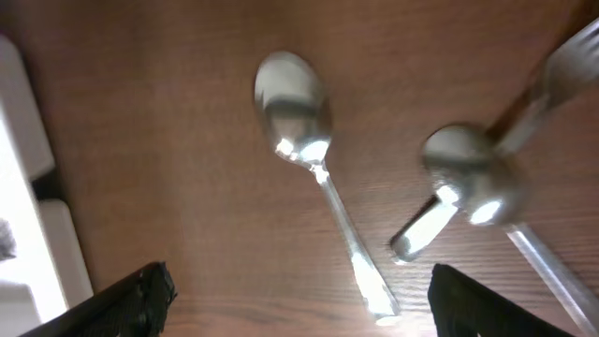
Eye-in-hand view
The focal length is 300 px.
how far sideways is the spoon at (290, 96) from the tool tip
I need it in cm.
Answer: Left by 0.4 cm
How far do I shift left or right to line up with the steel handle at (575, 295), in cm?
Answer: Right by 18.1 cm
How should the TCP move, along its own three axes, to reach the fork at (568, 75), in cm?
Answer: Right by 15.1 cm, then up by 4.8 cm, then forward by 10.4 cm
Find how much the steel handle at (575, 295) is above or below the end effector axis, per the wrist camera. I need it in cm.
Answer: Down by 8.7 cm
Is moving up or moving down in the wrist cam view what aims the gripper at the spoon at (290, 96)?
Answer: Up
